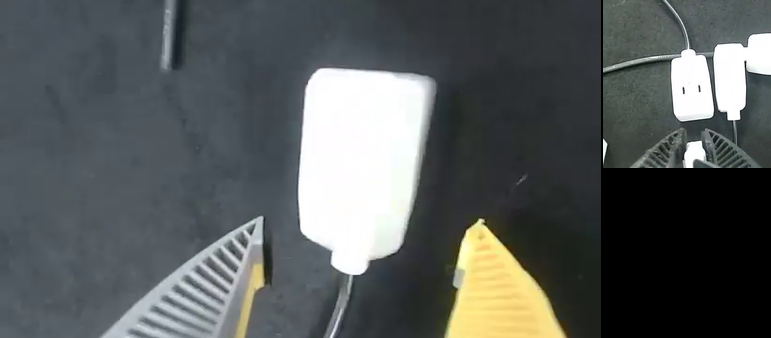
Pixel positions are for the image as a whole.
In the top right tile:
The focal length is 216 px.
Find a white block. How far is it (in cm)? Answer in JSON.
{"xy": [729, 81], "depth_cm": 15.6}
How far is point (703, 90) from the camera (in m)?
0.160
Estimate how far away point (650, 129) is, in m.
0.176
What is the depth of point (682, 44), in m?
0.192
